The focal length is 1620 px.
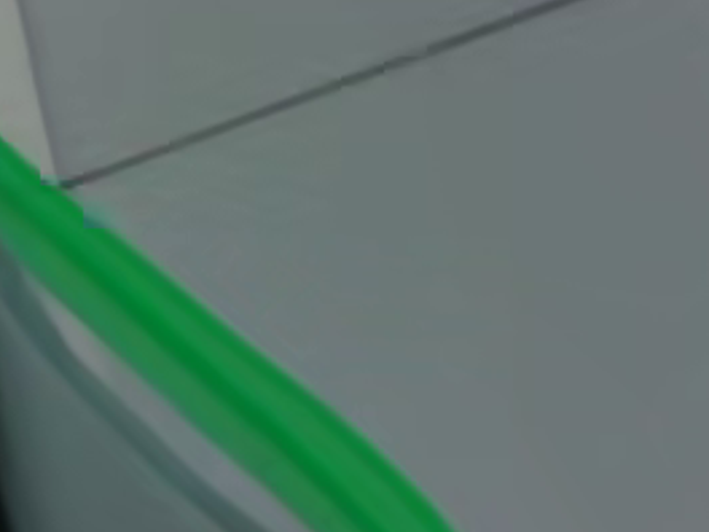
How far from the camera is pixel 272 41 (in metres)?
0.573

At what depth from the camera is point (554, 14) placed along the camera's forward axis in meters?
0.556

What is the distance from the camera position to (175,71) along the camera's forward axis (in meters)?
0.575

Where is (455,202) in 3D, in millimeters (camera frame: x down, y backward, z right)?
(-21, -534, 33)

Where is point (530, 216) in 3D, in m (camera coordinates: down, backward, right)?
(-0.016, -0.528, 0.056)

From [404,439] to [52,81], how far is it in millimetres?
191

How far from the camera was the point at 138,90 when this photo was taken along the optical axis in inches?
22.64

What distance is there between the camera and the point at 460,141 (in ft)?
1.779

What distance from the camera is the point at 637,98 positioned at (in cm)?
53.9

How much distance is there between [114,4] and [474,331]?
0.625 ft

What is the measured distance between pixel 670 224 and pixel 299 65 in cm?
13.8

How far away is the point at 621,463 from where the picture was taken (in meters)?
0.490

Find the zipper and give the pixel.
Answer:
(224, 377)

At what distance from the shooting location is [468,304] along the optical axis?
518 millimetres
